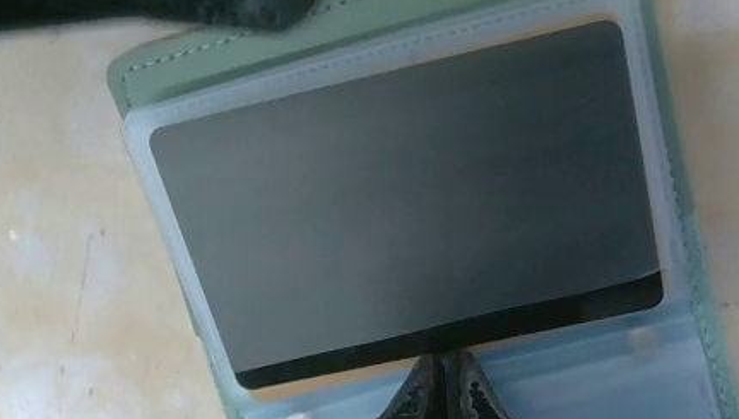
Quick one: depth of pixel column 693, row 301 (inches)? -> The depth of pixel column 693, row 301 is 5.5 in.
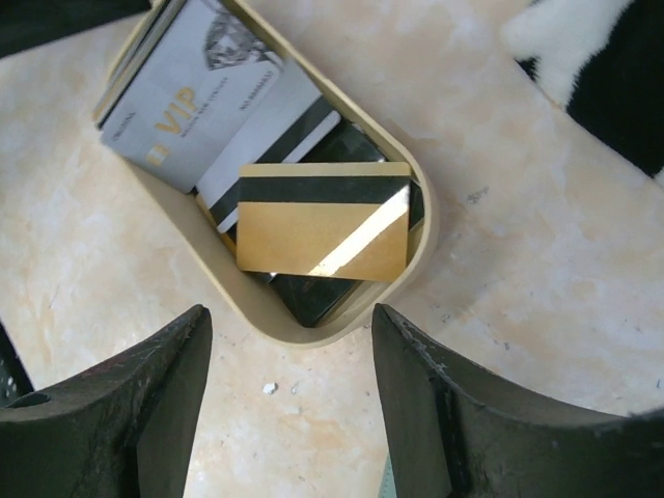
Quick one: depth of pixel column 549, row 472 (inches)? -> The depth of pixel column 549, row 472 is 2.1 in.
